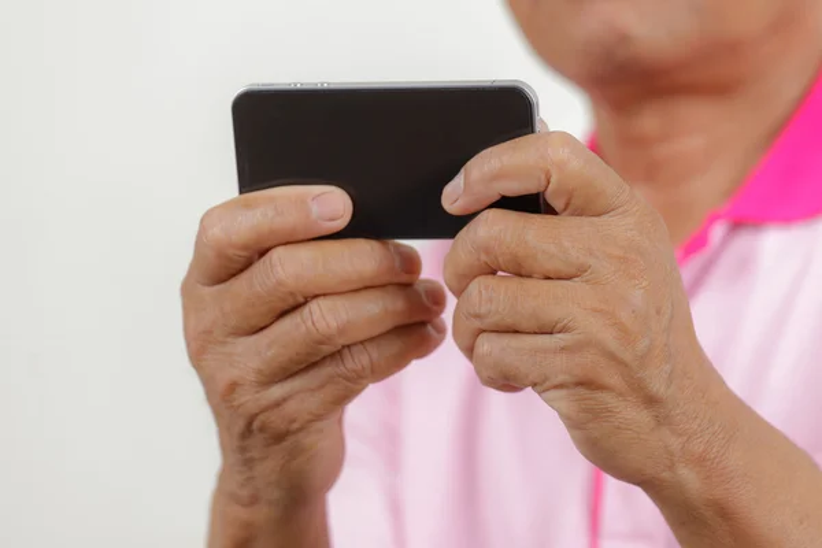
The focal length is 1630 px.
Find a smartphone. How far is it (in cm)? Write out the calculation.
Location: (380, 147)
Opposite edges: (234, 144), (536, 130)
Size in pixels = √((536 − 234)² + (144 − 130)²) = 302 px
Physical size ≈ 12.6 cm
Depth = focal length × physical size / size in pixels = 1630 × 12.6 / 302 = 68.0 cm
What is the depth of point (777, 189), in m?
0.767
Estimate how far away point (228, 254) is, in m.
0.681
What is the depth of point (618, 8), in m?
0.727
